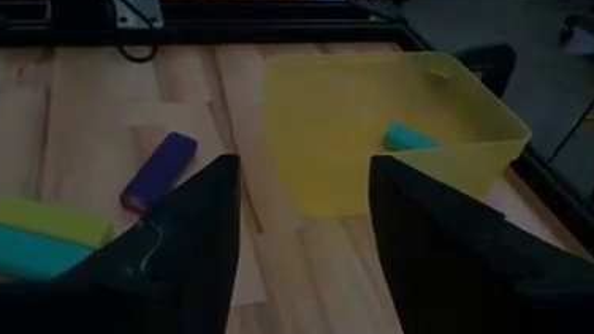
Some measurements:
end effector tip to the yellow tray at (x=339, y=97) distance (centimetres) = 36
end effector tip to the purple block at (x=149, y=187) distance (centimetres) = 27
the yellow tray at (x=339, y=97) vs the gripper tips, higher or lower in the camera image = higher
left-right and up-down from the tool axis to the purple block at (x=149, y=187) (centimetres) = left by 9 / down by 13
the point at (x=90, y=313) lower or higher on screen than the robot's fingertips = lower
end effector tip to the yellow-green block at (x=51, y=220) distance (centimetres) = 26
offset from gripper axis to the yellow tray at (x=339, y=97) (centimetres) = right by 6 / down by 11
